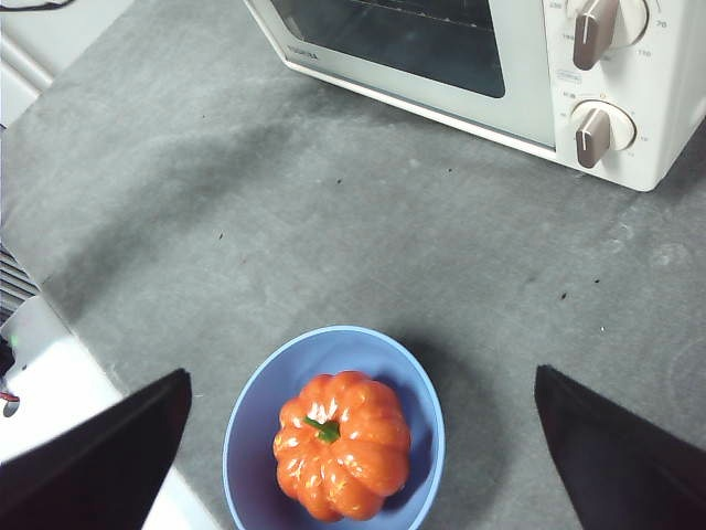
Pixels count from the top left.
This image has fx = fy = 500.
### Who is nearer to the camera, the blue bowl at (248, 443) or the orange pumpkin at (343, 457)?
The orange pumpkin

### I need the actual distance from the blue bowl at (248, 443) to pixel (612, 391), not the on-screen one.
Around 0.219 metres

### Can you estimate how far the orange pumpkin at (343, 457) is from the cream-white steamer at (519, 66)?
Around 0.241 metres

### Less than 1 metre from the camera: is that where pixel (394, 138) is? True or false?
True

